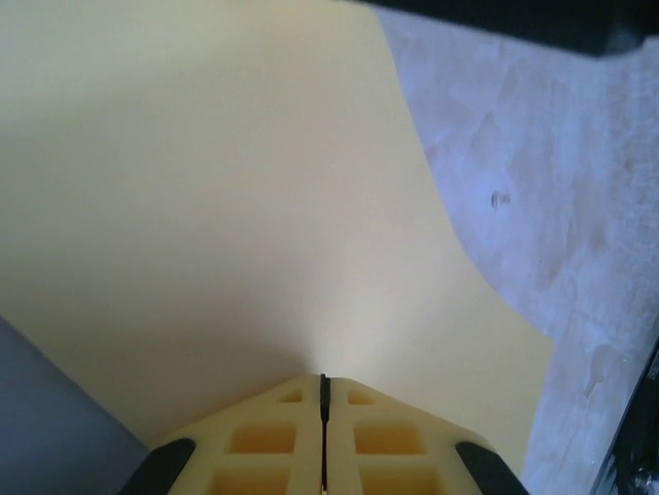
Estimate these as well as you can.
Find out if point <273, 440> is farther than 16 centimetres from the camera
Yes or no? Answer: no
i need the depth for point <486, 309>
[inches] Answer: 5.8 inches
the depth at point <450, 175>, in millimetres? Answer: 127 millimetres
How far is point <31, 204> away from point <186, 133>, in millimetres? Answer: 27 millimetres
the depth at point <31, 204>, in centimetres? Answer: 5.9 centimetres
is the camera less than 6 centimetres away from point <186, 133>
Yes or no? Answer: no
